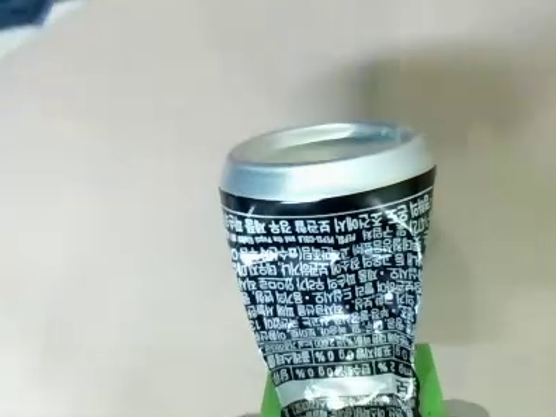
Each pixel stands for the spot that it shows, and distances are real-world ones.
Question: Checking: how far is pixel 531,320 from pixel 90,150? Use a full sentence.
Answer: The vector from pixel 531,320 to pixel 90,150 has a length of 8.5 in.

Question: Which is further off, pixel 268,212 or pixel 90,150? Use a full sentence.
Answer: Of the two, pixel 268,212 and pixel 90,150, the farther is pixel 90,150.

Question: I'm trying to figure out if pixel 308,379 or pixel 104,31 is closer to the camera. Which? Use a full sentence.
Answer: Of pixel 308,379 and pixel 104,31, the shallower in depth is pixel 308,379.

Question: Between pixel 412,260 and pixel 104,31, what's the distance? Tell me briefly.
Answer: Straight-line distance, pixel 412,260 to pixel 104,31: 6.9 in.

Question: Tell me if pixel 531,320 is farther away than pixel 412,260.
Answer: yes

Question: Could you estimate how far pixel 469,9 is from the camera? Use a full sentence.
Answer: In camera coordinates, pixel 469,9 has a depth of 5.8 in.

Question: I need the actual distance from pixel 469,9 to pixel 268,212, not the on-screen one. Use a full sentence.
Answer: Pixel 469,9 and pixel 268,212 are 4.0 in apart.

